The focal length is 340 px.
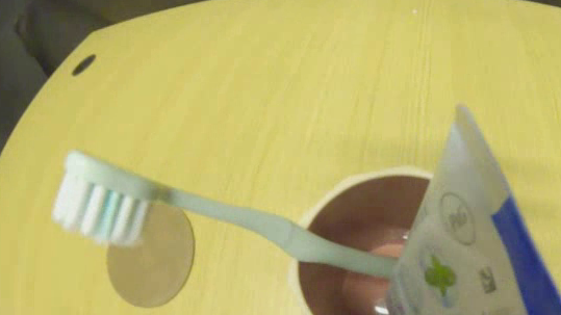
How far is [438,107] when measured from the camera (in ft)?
0.793

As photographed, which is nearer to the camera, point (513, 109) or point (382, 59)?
point (513, 109)

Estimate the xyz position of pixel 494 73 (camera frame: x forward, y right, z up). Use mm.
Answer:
(247, 183, 93)

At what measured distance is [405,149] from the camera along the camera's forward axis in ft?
0.749

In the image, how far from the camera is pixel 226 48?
1.227 ft

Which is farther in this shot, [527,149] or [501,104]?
[501,104]

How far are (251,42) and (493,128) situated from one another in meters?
0.278

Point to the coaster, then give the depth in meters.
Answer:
(151, 265), 0.239 meters

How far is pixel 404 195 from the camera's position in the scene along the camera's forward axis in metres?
0.124

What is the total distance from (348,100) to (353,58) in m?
0.062

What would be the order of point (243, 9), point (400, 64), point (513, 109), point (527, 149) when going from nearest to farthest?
point (527, 149)
point (513, 109)
point (400, 64)
point (243, 9)

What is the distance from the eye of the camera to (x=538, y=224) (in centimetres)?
16.4

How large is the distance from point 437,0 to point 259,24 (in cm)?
21.8

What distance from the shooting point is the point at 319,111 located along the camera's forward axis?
27.2cm

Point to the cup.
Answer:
(346,307)

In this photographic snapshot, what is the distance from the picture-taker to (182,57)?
394 mm

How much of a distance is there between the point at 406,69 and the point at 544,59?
0.480 feet

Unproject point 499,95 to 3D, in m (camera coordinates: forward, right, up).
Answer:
(0.232, 0.176, 0.065)

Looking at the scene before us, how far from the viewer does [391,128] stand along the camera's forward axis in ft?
0.796
